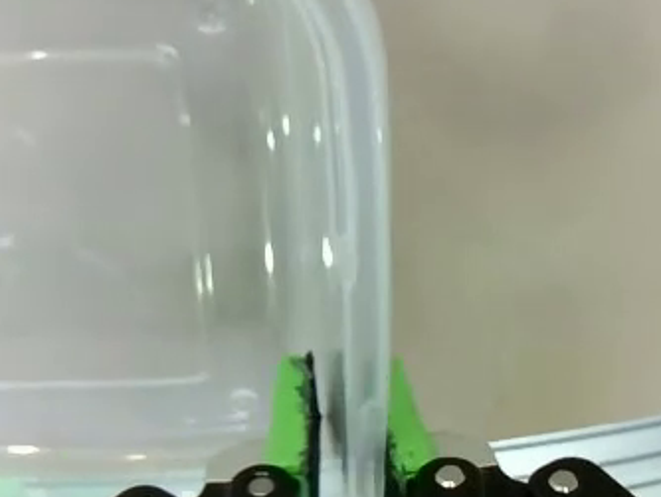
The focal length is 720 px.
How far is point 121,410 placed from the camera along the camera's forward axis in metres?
0.229

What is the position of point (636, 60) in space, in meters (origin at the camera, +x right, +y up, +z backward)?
(0.088, 0.053, -0.188)

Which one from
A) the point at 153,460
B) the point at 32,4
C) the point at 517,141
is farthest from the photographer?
the point at 153,460

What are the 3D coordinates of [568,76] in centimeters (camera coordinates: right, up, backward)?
(6.7, 4.8, -19.1)

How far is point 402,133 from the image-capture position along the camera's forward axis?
19.7 cm

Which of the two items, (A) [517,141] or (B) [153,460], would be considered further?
(B) [153,460]

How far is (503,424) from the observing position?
0.248 meters

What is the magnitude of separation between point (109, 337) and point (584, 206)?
0.152 metres

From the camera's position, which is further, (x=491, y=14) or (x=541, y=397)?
(x=541, y=397)

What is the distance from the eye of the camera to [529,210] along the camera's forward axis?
21.0 cm

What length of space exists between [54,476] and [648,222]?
0.222 metres

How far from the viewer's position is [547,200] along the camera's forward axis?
0.682ft

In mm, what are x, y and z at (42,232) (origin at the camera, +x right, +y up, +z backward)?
(-84, 4, -198)

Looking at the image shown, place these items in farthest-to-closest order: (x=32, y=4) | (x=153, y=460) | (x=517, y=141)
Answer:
(x=153, y=460) > (x=517, y=141) > (x=32, y=4)

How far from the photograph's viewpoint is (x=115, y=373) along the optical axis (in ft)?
0.732

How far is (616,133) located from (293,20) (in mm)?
99

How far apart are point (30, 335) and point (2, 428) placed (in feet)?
0.150

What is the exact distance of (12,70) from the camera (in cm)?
17.5

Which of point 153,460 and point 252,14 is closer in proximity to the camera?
point 252,14

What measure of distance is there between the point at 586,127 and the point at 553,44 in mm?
27

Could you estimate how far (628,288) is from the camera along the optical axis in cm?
22.3

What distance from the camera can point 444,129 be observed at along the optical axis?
7.77 inches
